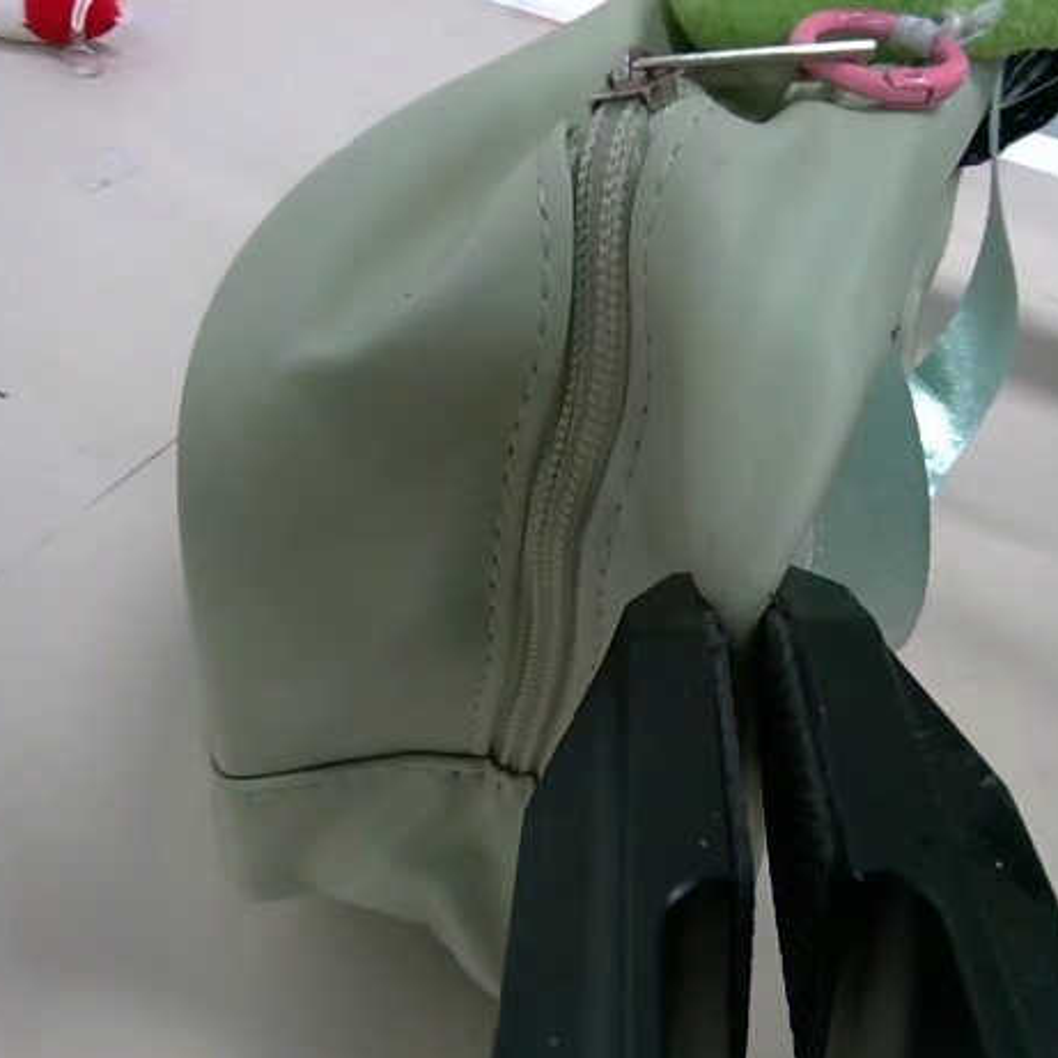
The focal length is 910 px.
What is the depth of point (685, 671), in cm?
7.3
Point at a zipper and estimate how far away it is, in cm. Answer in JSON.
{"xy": [613, 138], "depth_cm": 9.8}
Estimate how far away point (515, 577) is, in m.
0.115
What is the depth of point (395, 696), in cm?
12.4
